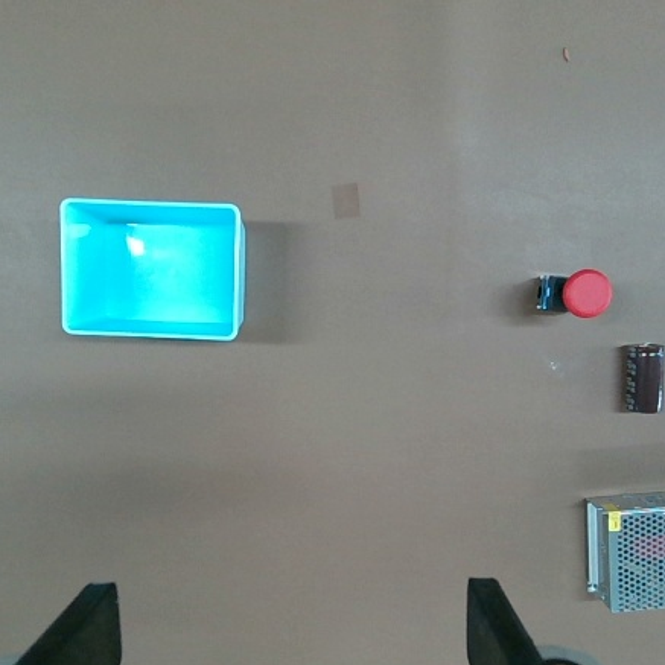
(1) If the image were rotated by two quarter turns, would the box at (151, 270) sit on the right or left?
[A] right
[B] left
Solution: A
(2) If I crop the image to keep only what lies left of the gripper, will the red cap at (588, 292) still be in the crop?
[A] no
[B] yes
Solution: A
